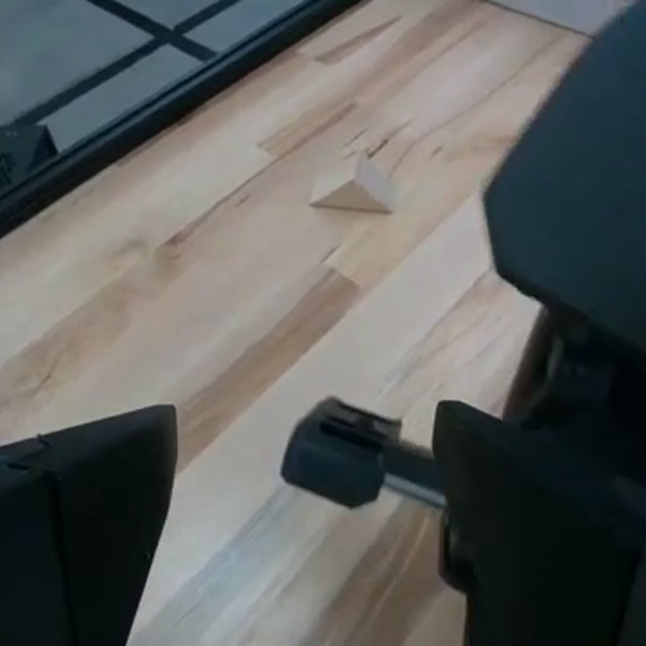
Centering the tool tip on the block at (354, 187) calls for a sideways translation of 0.058 m right.
Measured along the approach axis, the fingertips are short of the block at (354, 187) by 0.301 m.
To line up on the block at (354, 187), the camera view shows the gripper should go up.
